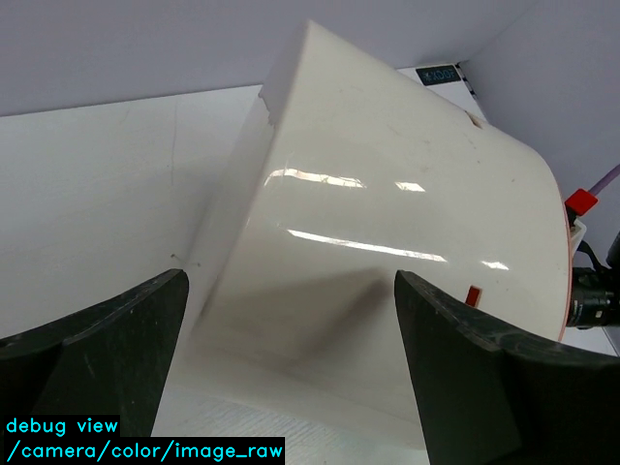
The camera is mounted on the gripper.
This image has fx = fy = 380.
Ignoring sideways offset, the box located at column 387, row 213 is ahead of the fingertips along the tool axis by 0.7 inches.
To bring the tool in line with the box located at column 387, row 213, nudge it right.
